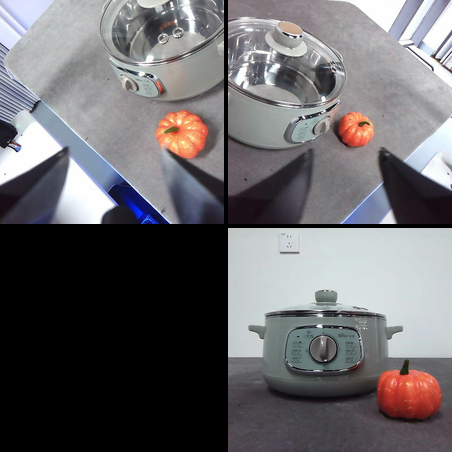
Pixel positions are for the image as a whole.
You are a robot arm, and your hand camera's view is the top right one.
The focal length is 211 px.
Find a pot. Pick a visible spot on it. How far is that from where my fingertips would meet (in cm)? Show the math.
Where the fingertips would meet: at (346, 155), depth ≈ 13.3 cm
Pot: at (264, 112), depth ≈ 31.4 cm
Forward = object depth − fingertip depth = 31.4 − 13.3 = 18.1 cm
Right of the fingertips ≈ -12.2 cm
Down from the fingertips ≈ -2.6 cm
Total distance = √(forward² + right² + down²) = √(18.1² + (-12.2)² + (-2.6)²) = 22.0 cm
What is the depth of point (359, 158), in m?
0.474
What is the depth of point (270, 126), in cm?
33.5
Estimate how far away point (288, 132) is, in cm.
34.7
